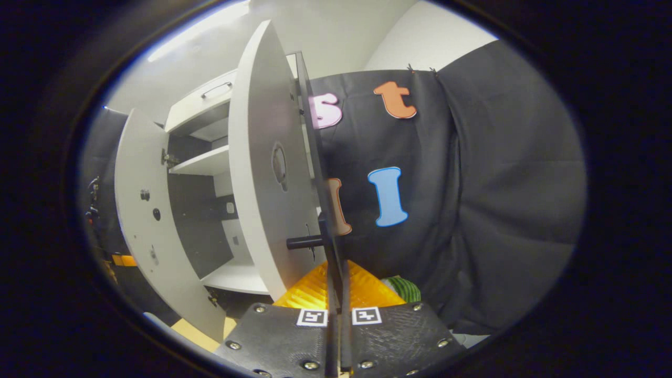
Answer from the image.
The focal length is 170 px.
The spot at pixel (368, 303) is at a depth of 7.2 centimetres.
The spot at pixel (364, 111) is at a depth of 64.5 centimetres.
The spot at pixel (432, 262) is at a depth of 69.4 centimetres.
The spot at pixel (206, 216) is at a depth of 49.0 centimetres.
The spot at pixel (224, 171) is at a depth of 55.4 centimetres.
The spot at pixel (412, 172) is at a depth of 63.5 centimetres.
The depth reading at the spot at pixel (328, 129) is 67.1 centimetres.
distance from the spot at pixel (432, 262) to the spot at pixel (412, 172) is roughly 52.6 centimetres
